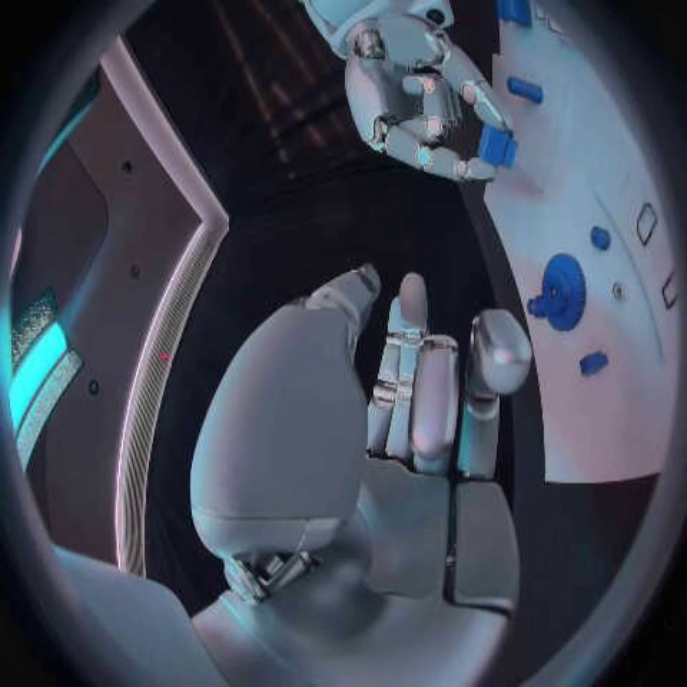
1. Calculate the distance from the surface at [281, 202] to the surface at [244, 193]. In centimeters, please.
Just about 38 centimeters.
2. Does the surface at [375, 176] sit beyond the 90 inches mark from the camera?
no
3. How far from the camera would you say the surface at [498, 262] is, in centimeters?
26 centimeters from the camera.
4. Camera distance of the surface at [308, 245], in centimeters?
It's about 94 centimeters away.
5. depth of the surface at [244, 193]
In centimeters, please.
The depth is 126 centimeters.
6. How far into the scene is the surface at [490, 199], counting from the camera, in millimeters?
243 millimeters from the camera.
